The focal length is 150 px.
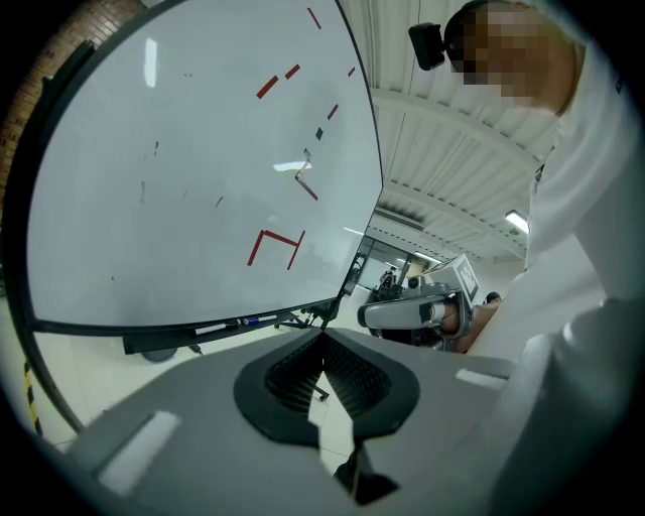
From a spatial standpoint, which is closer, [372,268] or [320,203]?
[320,203]

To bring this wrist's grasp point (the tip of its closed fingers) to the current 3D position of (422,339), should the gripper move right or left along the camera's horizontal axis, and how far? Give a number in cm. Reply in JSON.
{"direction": "right", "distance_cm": 13.4}

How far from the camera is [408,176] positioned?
2275mm

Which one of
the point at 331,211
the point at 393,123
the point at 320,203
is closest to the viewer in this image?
the point at 320,203

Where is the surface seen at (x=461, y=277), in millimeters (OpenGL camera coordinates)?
(176, -27, -153)

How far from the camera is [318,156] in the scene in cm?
35.8

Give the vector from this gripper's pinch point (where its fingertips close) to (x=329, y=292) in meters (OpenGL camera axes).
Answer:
(0.029, -0.151, -0.733)

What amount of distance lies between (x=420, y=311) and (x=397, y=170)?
113.91 inches

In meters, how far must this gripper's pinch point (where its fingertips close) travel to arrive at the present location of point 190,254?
0.23

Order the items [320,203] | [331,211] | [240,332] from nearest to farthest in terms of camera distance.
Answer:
1. [240,332]
2. [320,203]
3. [331,211]

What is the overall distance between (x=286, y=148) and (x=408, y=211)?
3804mm

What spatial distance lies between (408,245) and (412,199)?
7.920 feet

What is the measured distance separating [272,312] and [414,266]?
17.966 ft

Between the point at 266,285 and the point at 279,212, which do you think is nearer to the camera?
the point at 279,212

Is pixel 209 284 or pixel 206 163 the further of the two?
pixel 209 284

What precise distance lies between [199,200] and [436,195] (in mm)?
3320

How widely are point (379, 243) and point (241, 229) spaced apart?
16.653 ft

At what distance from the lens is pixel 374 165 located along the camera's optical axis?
0.73 m

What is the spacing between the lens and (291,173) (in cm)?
30.9

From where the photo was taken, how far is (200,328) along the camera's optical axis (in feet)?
0.74

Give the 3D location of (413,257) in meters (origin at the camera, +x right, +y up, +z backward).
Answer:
(3.136, -0.031, -4.773)

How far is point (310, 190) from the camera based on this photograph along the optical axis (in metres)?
0.39

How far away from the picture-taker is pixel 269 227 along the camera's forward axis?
318 millimetres

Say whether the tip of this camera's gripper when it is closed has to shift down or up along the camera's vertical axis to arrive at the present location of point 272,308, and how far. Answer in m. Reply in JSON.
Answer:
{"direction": "down", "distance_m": 0.104}

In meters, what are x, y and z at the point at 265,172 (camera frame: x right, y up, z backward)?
(-0.106, 0.157, -0.254)

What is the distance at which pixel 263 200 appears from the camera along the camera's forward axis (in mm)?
277

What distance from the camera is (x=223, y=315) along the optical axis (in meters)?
0.28
